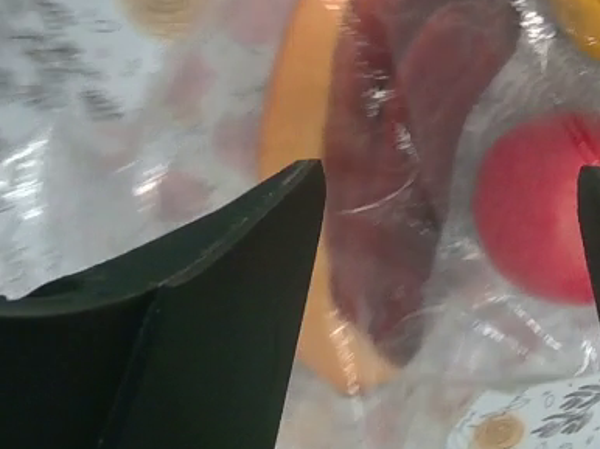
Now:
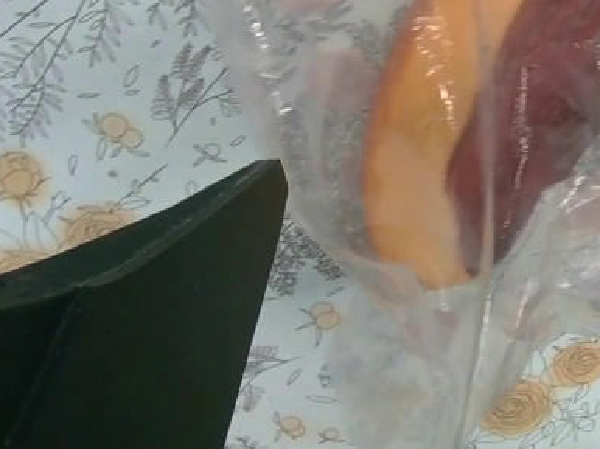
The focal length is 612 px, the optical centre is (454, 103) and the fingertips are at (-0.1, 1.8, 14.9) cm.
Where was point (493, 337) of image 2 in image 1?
[420, 423]
